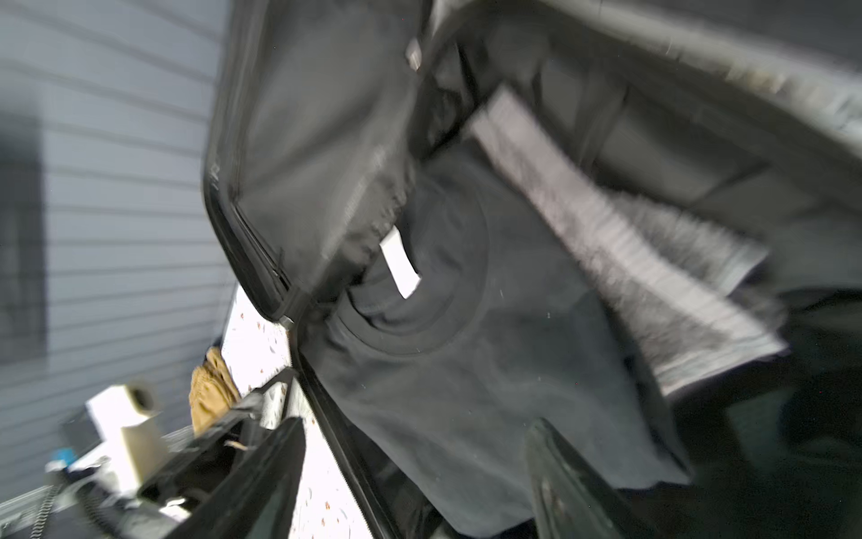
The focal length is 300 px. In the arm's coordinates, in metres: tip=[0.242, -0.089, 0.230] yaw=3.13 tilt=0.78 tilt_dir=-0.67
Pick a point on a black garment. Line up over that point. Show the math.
Black garment: pixel (501, 349)
Where the gripper would land: (534, 340)
Gap right in the picture ≈ -0.024 m
Gap up in the picture ≈ -0.011 m
Picture right, in the arm's axes = (cos(yaw), sin(yaw)) = (cos(3.13), sin(3.13)) = (-1.000, 0.012)
Picture up, in the arm's axes = (-sin(yaw), cos(yaw)) = (-0.012, -1.000)
Move = gap right × picture right + gap up × picture up = -0.024 × (-1.000, 0.012) + (-0.011) × (-0.012, -1.000) = (0.024, 0.011) m
Target = tip + move = (0.242, -0.089) + (0.024, 0.011) = (0.266, -0.078) m
Distance to move = √(0.024² + 0.011²) = 0.026 m
Lined up before moving (within 0.02 m)? 0.026 ≥ 0.02, so no
